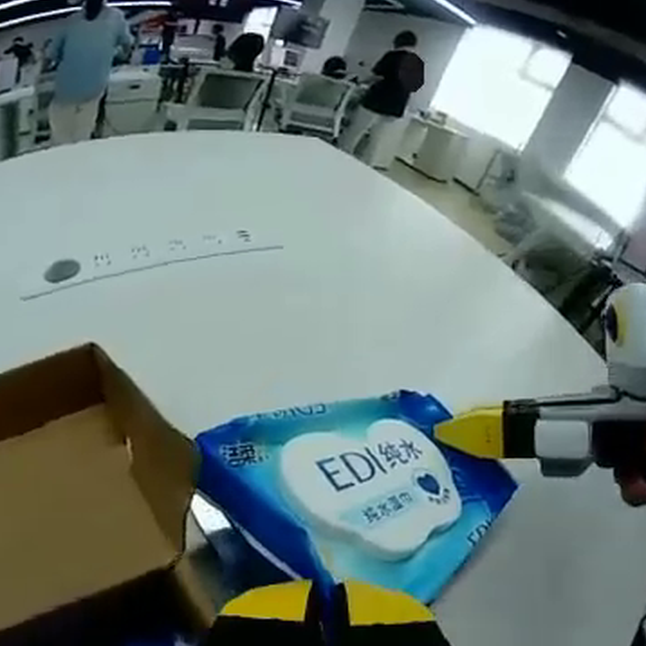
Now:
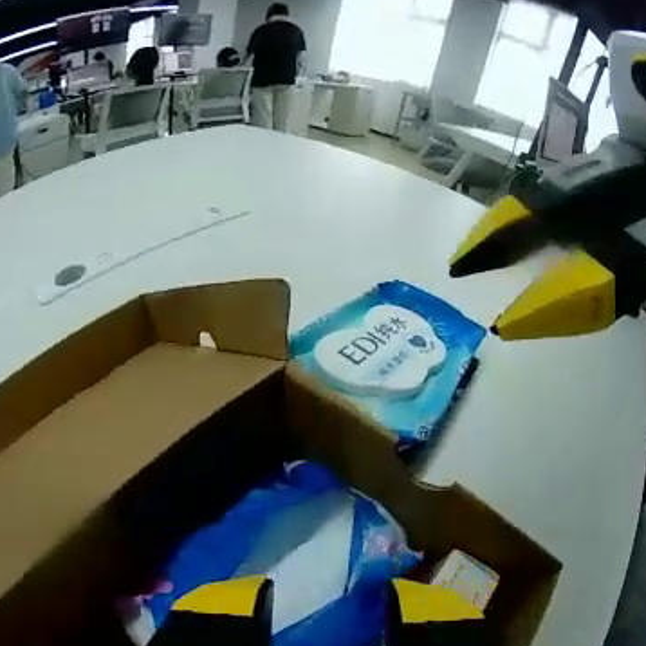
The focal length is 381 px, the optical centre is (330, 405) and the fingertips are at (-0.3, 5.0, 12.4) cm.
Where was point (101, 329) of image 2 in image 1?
[37, 374]
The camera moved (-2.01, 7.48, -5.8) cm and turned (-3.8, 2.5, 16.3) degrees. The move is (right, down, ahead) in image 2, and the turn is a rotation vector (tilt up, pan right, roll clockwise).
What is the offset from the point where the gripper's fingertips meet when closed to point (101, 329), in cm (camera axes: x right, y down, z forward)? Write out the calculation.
In image 1: (37, 374)
Lens distortion: too large to triangulate
Depth ≈ 23.3 cm
Right of the camera ≈ -16.3 cm
Down from the camera ≈ -5.4 cm
Offset = (right, down, depth) − fingertips = (-16.3, -5.4, 23.3) − (-0.3, 5.0, 12.4) = (-16.0, -10.4, 10.9) cm
Would the fingertips close on that exact spot? no
